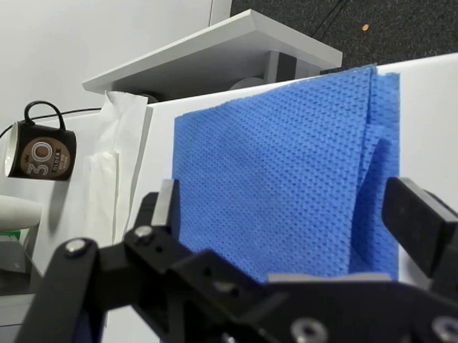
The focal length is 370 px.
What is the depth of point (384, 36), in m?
1.19
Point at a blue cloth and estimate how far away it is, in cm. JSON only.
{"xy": [285, 155], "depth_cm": 21.5}
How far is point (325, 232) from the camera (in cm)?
17.9
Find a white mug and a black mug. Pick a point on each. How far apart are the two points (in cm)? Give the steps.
White mug: pixel (8, 213), depth ~ 69.6 cm
Black mug: pixel (40, 155), depth ~ 57.4 cm
Difference in the image plane ~ 15.9 cm
Depth difference = 69.6 - 57.4 = 12.2 cm
Total distance = sqrt(difference in the image plane**2 + depth difference**2) = sqrt(15.9**2 + 12.2**2) = 20.0 cm
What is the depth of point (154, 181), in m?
0.37
